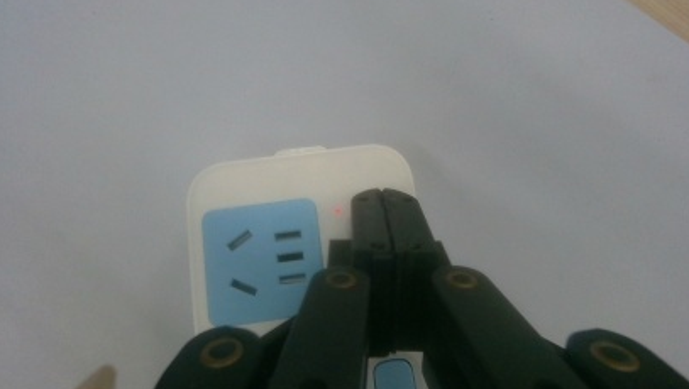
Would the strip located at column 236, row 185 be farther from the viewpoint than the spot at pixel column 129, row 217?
No
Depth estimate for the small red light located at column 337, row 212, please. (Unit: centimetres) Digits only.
11.4
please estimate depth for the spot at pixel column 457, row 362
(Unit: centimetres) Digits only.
6.0
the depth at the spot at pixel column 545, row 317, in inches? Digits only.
5.5
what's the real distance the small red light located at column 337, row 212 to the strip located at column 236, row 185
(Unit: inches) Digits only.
1.3
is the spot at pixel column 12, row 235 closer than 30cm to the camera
Yes
